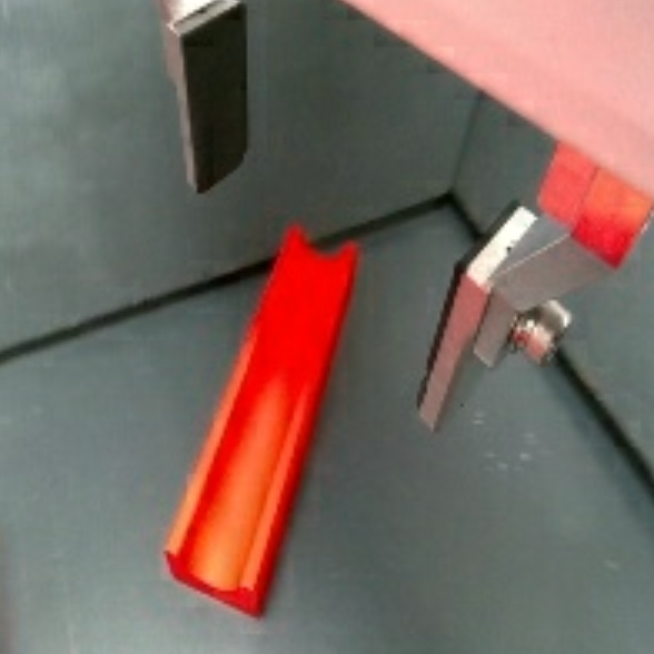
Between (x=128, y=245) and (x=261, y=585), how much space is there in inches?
5.97

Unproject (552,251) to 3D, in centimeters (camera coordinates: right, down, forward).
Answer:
(3.8, -0.9, 9.2)

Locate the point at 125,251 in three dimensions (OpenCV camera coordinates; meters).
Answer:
(-0.106, -0.030, 0.270)

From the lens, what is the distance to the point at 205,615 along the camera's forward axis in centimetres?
20.2

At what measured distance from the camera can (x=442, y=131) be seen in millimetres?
327

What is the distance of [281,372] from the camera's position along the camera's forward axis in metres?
0.252

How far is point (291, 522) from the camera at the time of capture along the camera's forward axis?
0.225 m

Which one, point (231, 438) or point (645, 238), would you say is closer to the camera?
point (231, 438)

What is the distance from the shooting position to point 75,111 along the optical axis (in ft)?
0.840

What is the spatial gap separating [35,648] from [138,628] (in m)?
0.040

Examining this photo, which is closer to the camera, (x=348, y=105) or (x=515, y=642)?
(x=515, y=642)

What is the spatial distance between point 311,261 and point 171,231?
0.251ft

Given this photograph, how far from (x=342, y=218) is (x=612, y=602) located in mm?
194

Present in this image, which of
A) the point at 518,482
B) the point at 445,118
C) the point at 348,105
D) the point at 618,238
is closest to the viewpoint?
the point at 618,238

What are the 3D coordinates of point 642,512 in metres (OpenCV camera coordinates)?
(0.140, 0.062, 0.240)

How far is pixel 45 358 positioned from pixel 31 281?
0.099ft

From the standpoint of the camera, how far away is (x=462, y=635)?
0.676 ft

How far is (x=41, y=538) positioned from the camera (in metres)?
0.212

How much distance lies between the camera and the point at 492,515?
0.234 metres

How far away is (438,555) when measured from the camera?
8.76 inches

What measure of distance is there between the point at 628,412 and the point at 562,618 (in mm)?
82

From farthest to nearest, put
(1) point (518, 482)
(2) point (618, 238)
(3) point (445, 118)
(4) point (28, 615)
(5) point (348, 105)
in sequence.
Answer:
(3) point (445, 118), (5) point (348, 105), (1) point (518, 482), (4) point (28, 615), (2) point (618, 238)
